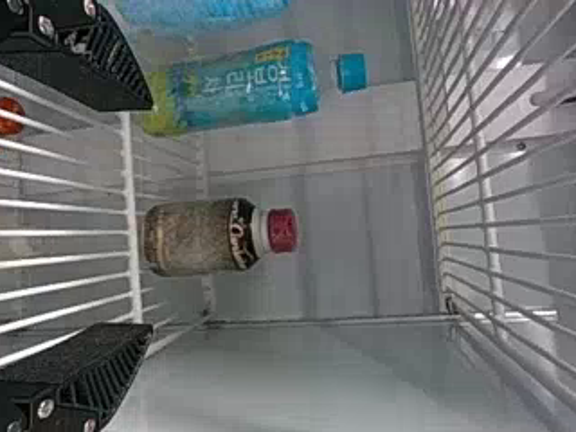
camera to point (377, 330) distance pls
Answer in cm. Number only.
40.0
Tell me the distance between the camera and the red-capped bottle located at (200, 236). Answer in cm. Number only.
32.5
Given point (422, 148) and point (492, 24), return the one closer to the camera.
point (492, 24)
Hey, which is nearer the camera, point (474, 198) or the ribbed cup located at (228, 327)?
can't see any ribbed cup
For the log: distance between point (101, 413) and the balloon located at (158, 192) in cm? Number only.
no balloon in view
